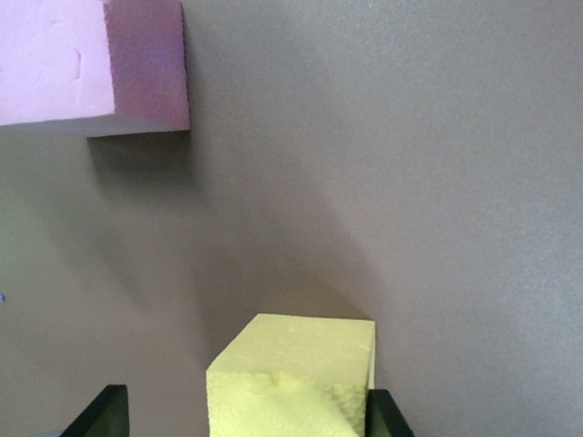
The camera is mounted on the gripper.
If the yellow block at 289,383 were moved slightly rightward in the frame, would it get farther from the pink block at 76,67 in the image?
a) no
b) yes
b)
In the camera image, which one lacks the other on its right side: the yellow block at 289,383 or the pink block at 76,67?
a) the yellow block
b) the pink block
a)
